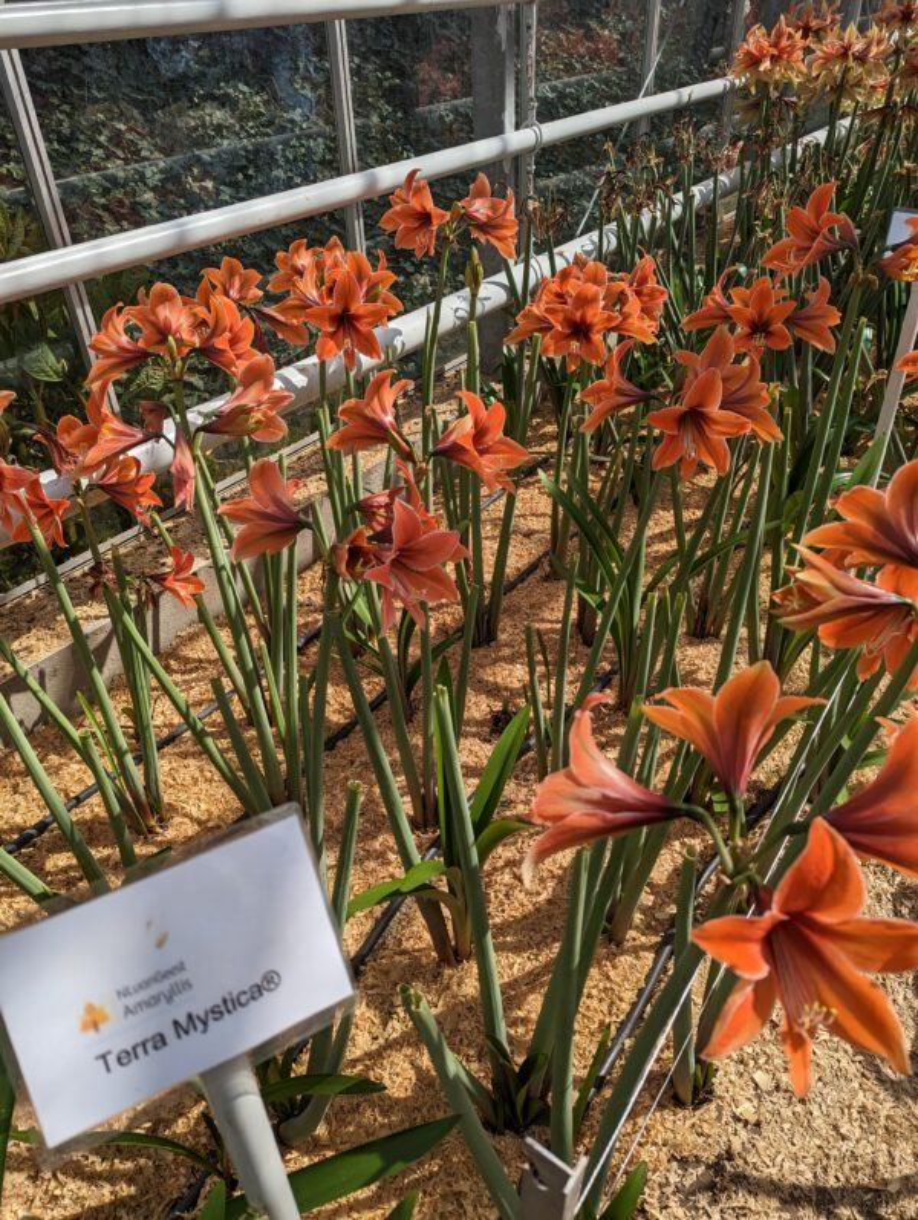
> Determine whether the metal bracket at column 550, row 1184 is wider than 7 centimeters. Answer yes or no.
No
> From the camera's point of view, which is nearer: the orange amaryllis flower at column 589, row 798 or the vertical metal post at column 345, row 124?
orange amaryllis flower
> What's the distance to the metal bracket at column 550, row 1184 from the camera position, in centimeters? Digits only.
90.0
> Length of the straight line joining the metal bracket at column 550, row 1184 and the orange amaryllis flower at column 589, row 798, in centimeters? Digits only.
32.4
